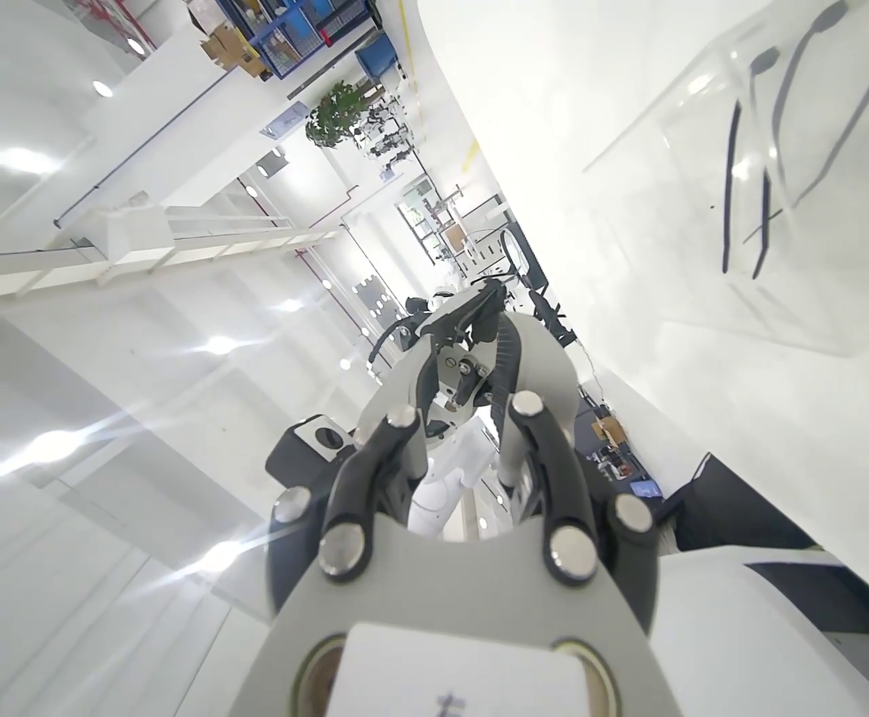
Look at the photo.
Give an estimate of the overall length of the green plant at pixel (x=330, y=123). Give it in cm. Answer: 106.8 centimeters
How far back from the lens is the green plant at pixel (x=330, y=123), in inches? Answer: 186.9 inches
